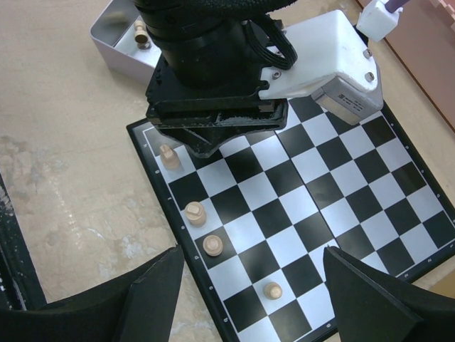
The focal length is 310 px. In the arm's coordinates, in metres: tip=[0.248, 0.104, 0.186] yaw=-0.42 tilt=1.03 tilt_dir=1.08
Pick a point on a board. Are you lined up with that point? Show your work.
Board: pixel (308, 187)
Spot straight below the gripper: (235, 260)
Offset right in the image ≈ 0.077 m
Offset up in the image ≈ 0.075 m
Image right, in the arm's axes = (cos(yaw), sin(yaw)) = (cos(-0.42), sin(-0.42)) = (0.913, -0.408)
Image up, in the arm's axes = (-sin(yaw), cos(yaw)) = (0.408, 0.913)
Move = offset right * image right + offset up * image up = 0.077 * (0.913, -0.408) + 0.075 * (0.408, 0.913) = (0.101, 0.037) m
Goal = tip + move = (0.248, 0.104) + (0.101, 0.037) = (0.349, 0.141) m
Length of the move = sqrt(0.101^2 + 0.037^2) = 0.108 m
Lined up (within 0.02 m)? 0.108 >= 0.02, so no
